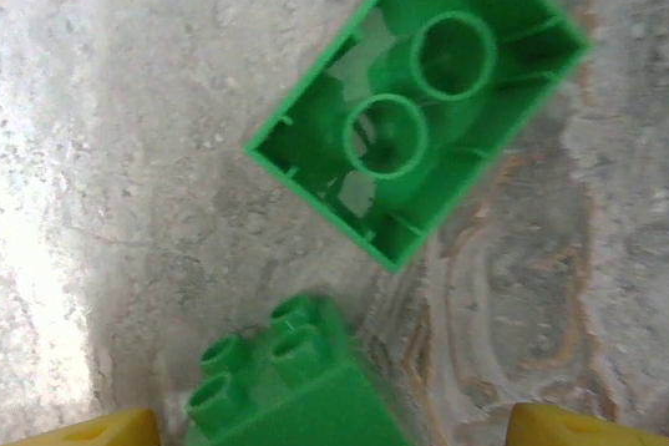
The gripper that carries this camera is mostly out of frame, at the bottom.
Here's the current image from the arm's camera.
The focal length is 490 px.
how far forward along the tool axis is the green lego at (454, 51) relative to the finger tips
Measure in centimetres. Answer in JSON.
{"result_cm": 1.9}
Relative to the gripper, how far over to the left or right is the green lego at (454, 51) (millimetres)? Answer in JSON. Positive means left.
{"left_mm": -20}
